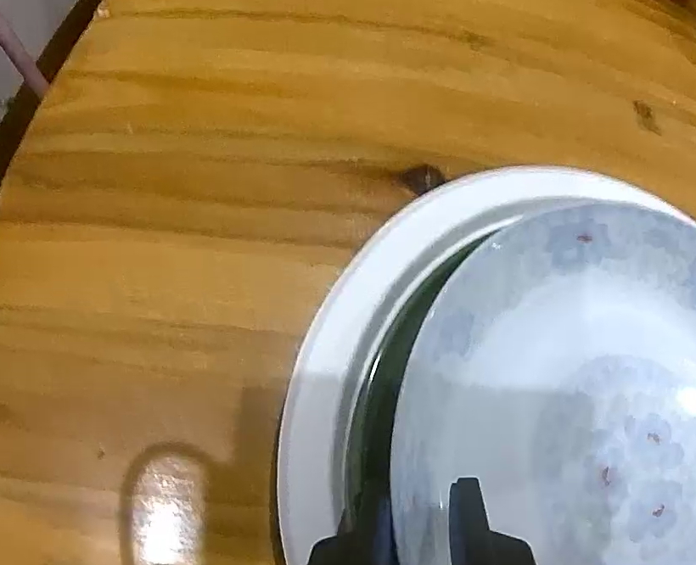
need distance the point at <53, 29> to the point at <637, 141>
Measure in centimeters.
127.7

Quick one: depth of the point at <256, 232>, in centimeters?
17.6

Looking at this photo, what's the depth of the point at <33, 365>, in centimeters?
14.7

Based on this photo, what's the distance between the point at <678, 166> and the point at <330, 232>, in centimeters?
18.7

The point at <330, 232> closer than the point at <53, 29>?
yes

